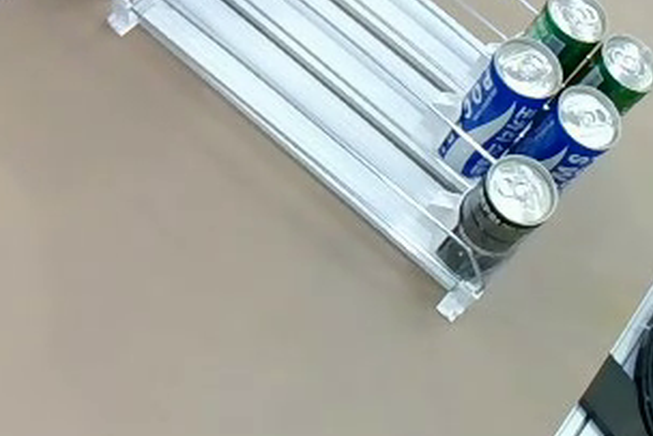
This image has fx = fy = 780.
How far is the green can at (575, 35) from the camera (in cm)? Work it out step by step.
Real size ≈ 4.9 cm
Endpoints: (542, 11), (594, 49)
Size in the image = √((594 - 542)² + (49 - 11)²) = 64 px
Distance = focal length · real size / size in the image = 780 · 4.9 / 64 = 59.7 cm
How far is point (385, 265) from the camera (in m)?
0.609
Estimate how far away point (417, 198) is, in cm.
62.7
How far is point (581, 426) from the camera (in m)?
0.772
